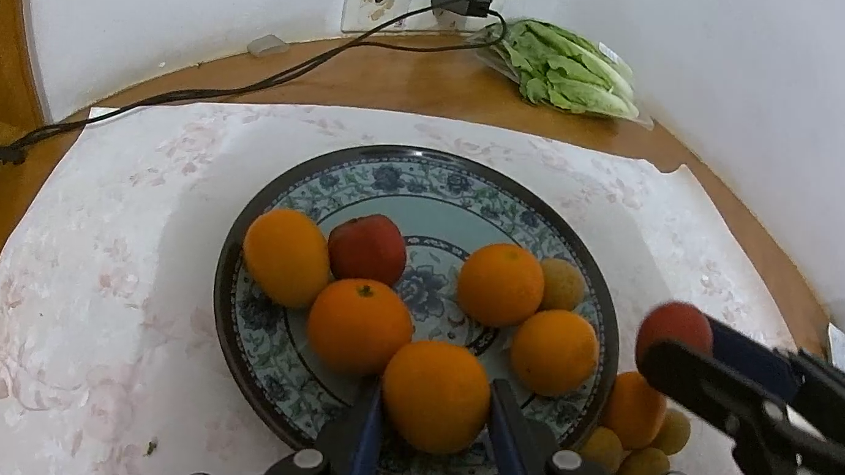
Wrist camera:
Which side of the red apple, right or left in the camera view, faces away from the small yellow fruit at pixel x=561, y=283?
Left.

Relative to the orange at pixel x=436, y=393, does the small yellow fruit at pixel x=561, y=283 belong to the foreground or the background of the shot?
The background.

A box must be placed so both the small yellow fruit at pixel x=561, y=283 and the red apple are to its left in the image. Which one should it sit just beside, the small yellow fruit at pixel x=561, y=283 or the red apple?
The small yellow fruit.

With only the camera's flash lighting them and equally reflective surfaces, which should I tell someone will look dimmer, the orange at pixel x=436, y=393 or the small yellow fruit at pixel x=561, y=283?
The small yellow fruit.

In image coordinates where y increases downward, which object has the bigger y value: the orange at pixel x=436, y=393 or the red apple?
The orange.

